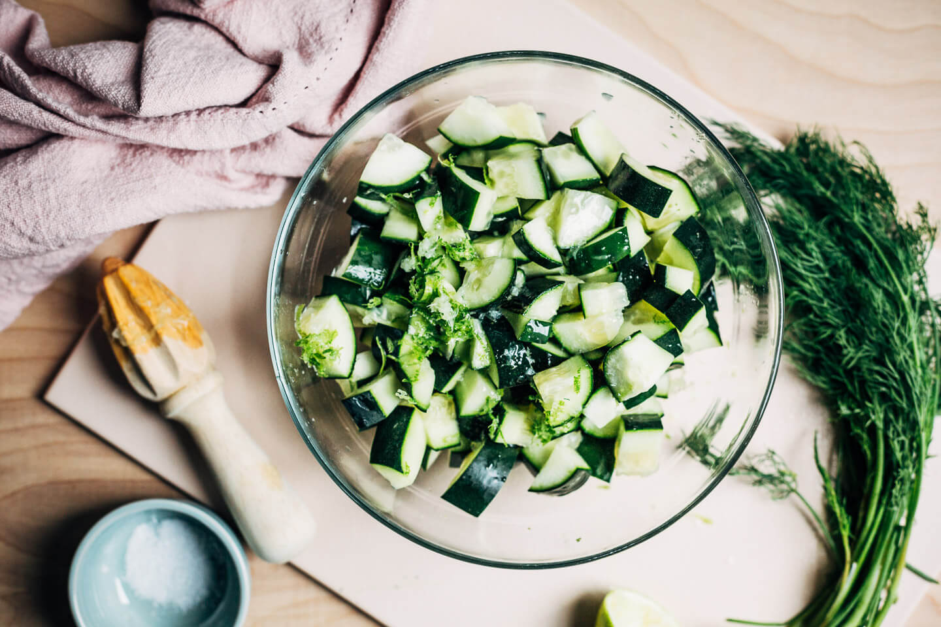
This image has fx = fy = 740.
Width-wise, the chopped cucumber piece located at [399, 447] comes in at 23 millimeters.
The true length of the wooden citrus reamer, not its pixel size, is 170 millimeters.
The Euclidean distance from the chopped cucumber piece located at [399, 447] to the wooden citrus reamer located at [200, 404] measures 110 millimeters.
